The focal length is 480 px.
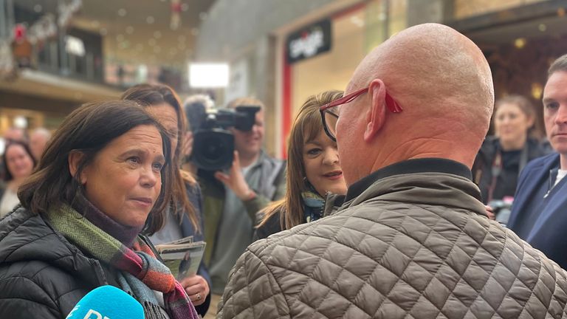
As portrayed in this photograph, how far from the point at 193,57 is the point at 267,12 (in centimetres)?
1515

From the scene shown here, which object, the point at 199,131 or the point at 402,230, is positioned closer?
the point at 402,230

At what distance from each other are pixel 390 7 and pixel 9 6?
1254cm

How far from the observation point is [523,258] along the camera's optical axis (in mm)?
853

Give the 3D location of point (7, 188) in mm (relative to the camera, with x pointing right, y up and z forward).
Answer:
(-2277, -240, 3961)

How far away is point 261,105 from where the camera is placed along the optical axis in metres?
2.89

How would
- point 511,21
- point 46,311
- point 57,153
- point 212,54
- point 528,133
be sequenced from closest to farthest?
point 46,311, point 57,153, point 528,133, point 511,21, point 212,54

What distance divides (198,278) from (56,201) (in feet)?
2.03

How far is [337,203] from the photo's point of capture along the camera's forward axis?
1349 mm

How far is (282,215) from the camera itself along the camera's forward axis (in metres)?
1.77

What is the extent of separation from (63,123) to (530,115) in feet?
10.6

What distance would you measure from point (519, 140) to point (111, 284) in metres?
3.06

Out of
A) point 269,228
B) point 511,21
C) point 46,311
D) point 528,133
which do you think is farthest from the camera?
point 511,21

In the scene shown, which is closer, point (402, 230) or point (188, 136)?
point (402, 230)

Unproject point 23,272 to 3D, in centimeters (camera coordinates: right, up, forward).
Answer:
(-57, -25, 105)

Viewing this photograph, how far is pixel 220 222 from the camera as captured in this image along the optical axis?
251 cm

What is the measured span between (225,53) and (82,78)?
7.90 meters

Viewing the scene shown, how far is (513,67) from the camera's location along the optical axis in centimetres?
661

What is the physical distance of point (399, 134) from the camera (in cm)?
87

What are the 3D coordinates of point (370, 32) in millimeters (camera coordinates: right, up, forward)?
(1254, 1840, 6949)

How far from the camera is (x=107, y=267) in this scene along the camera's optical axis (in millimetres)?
1212

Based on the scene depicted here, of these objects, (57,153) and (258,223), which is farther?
(258,223)

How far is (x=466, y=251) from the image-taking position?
79 cm
